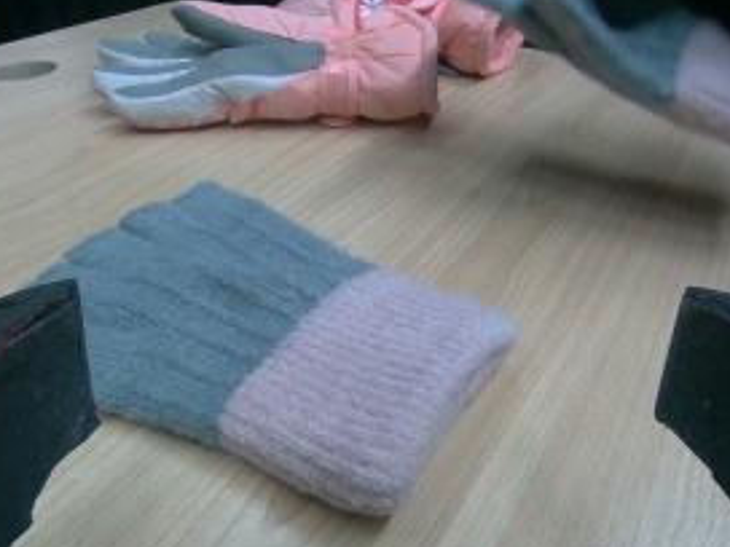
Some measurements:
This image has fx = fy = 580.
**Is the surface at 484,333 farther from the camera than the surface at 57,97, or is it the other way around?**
The surface at 57,97

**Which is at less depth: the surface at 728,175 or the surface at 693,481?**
The surface at 693,481

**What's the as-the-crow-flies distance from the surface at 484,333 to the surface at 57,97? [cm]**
35 centimetres

